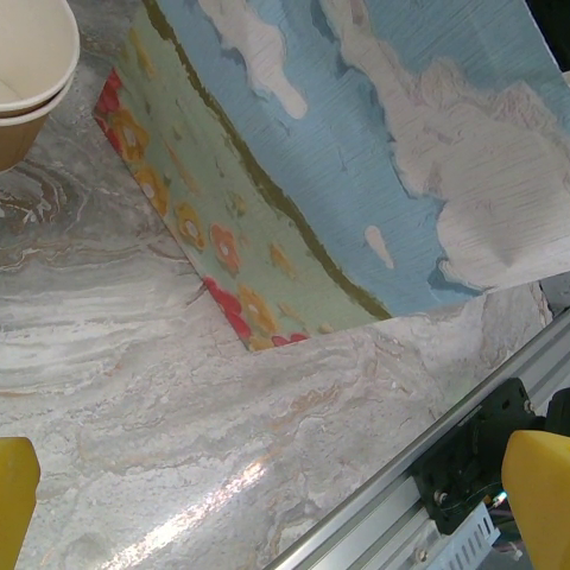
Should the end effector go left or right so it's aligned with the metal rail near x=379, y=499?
right

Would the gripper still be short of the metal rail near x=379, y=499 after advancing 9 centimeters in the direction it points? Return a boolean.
true

